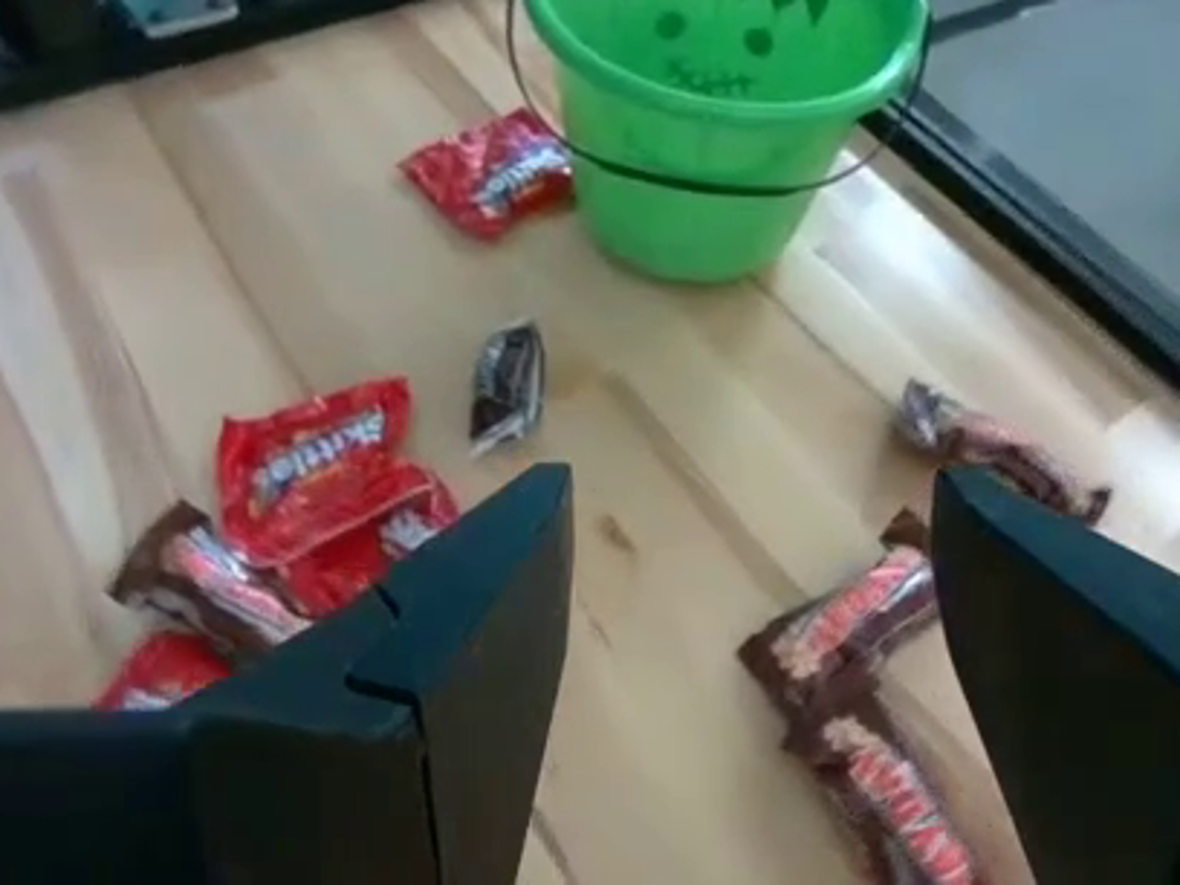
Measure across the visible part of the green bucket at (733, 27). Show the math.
Actual span ≈ 15.5 cm
Edges: (564, 116), (927, 19)
Span in pixels = √((927 − 564)² + (116 − 19)²) = 376 px
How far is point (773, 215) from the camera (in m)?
0.417
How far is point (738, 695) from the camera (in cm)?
34.7
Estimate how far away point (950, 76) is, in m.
2.111
